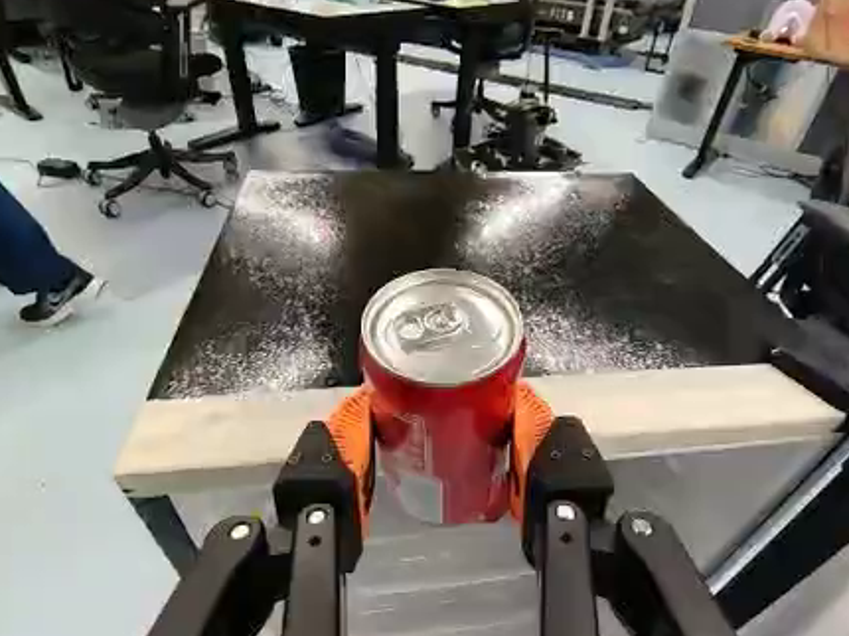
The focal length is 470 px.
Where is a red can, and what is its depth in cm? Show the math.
Location: (445, 330)
Edge pixels: (374, 396), (514, 396)
Span in pixels = 514 - 374 = 140 px
Real span: about 4.7 cm
Distance = focal length * real span / span in pixels = 470 * 4.7 / 140 = 15.8 cm
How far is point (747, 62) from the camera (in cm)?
255.7
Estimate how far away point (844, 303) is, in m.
1.070
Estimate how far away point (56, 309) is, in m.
1.429
